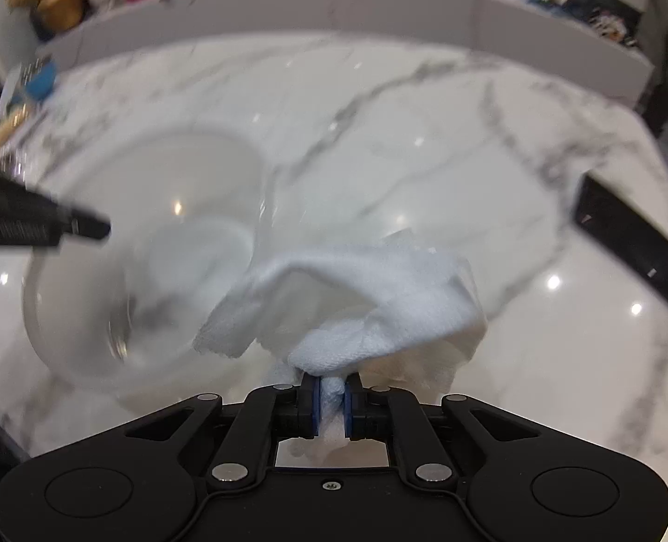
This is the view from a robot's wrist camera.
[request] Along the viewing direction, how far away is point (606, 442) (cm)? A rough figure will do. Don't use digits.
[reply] fifteen centimetres
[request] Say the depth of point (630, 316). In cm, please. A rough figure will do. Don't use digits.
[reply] nineteen centimetres
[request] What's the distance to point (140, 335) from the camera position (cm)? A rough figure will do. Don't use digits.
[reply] twenty-one centimetres
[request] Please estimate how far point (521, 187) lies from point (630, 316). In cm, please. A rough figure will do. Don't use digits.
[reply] fourteen centimetres
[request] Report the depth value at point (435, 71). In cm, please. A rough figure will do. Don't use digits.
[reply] thirty-five centimetres
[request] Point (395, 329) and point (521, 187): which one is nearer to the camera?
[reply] point (395, 329)
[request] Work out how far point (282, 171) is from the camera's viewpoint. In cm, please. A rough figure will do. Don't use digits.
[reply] twenty-seven centimetres
